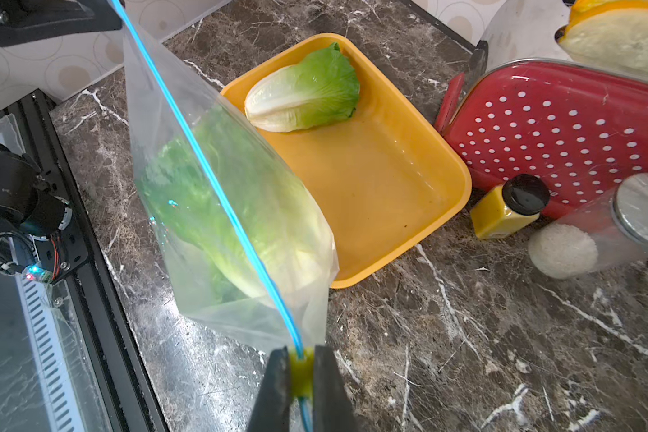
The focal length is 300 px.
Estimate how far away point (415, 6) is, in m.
0.625
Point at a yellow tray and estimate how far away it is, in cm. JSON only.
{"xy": [379, 169], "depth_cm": 47.5}
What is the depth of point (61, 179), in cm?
53.5
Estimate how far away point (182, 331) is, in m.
0.421
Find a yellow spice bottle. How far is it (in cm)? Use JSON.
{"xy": [514, 203], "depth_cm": 33.7}
